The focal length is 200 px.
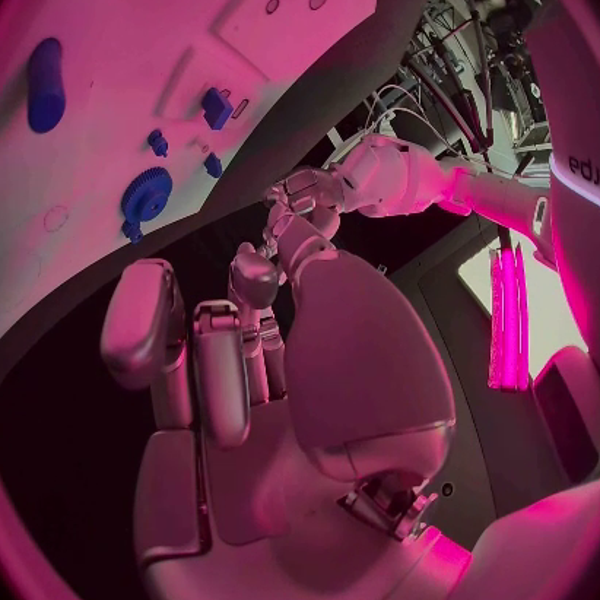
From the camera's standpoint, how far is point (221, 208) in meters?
0.437

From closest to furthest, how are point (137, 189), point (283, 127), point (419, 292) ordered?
point (137, 189) → point (283, 127) → point (419, 292)

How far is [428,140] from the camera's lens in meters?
0.982

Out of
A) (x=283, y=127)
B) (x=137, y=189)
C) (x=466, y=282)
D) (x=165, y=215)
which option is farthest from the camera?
(x=466, y=282)

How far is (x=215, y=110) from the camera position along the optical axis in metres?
0.122

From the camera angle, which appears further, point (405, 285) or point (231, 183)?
point (405, 285)

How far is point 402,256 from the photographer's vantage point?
9.759 ft

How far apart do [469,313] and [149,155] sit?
231.4 cm

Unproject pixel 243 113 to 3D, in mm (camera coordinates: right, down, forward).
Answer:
(-66, -170, 179)

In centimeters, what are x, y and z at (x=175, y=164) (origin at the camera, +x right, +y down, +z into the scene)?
(-14.0, -11.9, 17.3)

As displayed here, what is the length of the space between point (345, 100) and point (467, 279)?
2.200 metres

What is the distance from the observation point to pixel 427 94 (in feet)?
2.829

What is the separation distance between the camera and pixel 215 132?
0.599 ft

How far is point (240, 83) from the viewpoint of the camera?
0.137m

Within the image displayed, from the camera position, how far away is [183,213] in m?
0.286

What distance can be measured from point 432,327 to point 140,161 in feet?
7.527

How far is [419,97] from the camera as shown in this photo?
885 mm

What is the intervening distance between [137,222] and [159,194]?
4.2 cm

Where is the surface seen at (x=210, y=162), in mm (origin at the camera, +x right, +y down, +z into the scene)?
(-117, -141, 216)

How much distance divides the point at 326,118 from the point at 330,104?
0.075m

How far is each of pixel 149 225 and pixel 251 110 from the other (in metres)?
0.186

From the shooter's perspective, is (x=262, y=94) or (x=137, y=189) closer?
(x=137, y=189)

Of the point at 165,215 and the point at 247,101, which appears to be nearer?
the point at 247,101
